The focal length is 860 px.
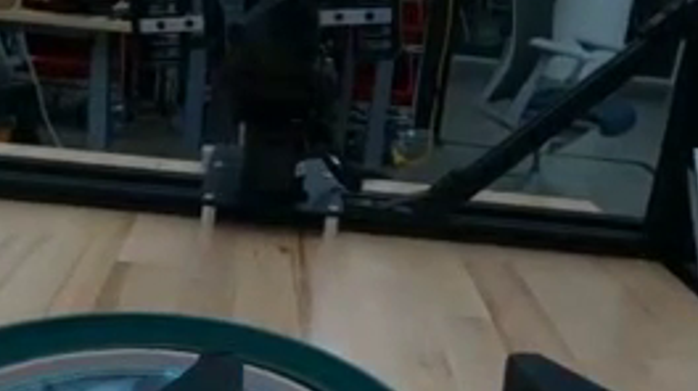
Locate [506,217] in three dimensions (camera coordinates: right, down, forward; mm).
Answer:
(149, 22, 826)

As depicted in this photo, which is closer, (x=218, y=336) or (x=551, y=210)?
(x=218, y=336)

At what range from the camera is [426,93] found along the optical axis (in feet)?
15.80

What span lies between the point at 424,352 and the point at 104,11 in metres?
2.67

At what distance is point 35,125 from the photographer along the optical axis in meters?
3.01

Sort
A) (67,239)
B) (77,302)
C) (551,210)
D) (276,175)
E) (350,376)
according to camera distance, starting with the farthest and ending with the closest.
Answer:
(551,210), (276,175), (67,239), (77,302), (350,376)

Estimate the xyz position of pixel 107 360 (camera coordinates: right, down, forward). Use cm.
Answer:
(-10.4, 7.1, 36.1)

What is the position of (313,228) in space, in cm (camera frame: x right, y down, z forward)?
(-3.3, 3.0, 76.5)

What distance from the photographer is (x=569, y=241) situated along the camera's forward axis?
0.80 m

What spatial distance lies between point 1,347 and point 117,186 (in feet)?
1.37

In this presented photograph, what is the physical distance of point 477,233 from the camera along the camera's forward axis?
792 millimetres

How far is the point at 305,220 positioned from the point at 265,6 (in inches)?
9.76

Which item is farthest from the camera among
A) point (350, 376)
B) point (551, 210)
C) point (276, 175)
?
point (551, 210)

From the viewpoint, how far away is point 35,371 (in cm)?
34.9

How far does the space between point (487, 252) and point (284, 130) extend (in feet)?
0.69

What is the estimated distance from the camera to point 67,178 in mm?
778

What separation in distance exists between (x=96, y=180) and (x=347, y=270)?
26.4 centimetres

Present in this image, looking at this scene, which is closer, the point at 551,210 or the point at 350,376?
the point at 350,376

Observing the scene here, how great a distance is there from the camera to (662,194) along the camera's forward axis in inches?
31.28

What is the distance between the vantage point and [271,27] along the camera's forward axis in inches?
22.71

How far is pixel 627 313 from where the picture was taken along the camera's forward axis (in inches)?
26.33

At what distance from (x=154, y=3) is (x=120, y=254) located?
18.8 cm

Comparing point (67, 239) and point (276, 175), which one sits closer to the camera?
point (67, 239)
